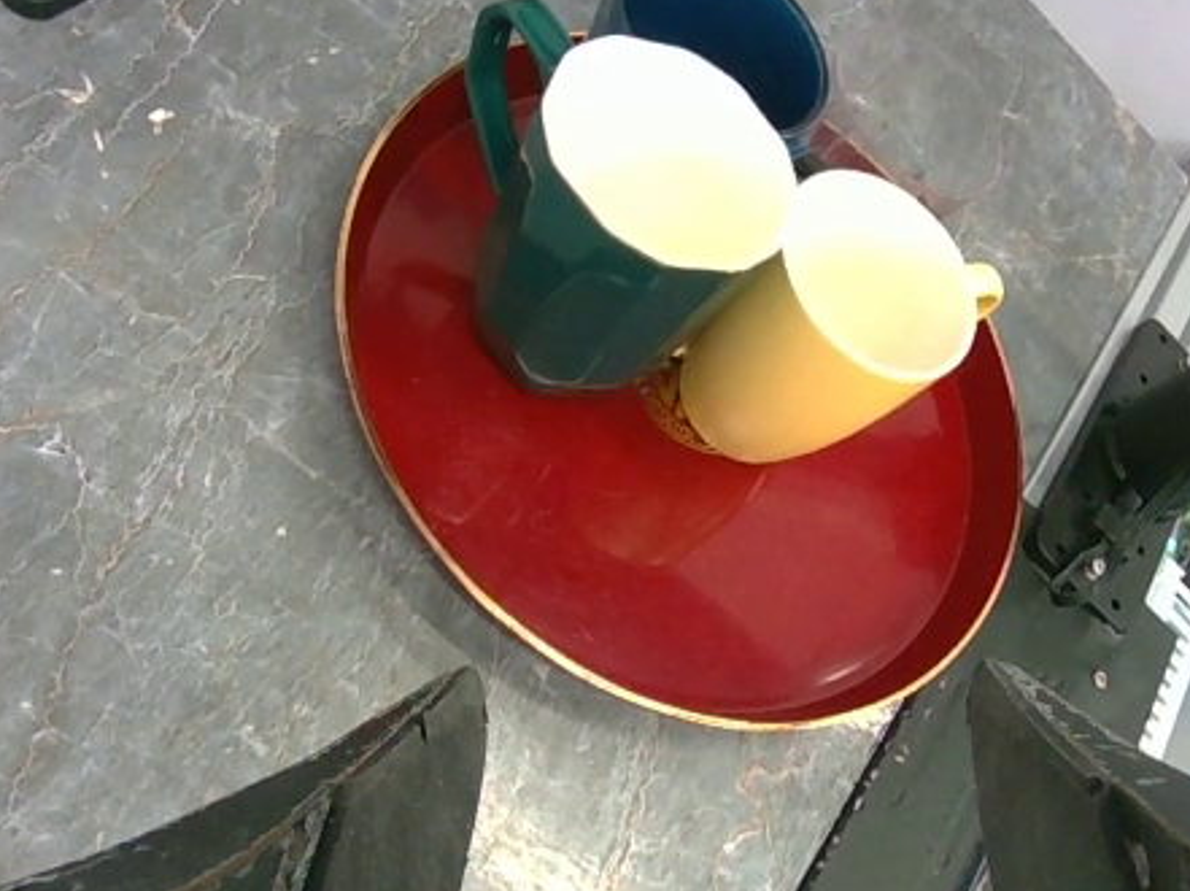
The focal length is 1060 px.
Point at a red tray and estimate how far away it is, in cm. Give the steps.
Position in the image: (727, 592)
Edge pixels: (338, 286), (991, 601)
Apparent size = √((991 - 338)² + (601 - 286)²) = 725 px
Actual size ≈ 28.2 cm
Depth = focal length × actual size / apparent size = 1060 × 28.2 / 725 = 41.2 cm
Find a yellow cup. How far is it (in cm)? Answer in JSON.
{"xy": [870, 301], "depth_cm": 35.4}
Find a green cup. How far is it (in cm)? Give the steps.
Position in the image: (648, 184)
Edge pixels: (626, 40), (639, 377)
Apparent size = √((639 - 626)² + (377 - 40)²) = 337 px
Actual size ≈ 10.6 cm
Depth = focal length × actual size / apparent size = 1060 × 10.6 / 337 = 33.3 cm
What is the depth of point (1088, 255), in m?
0.61
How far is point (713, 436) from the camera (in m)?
0.42
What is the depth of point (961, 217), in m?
0.56
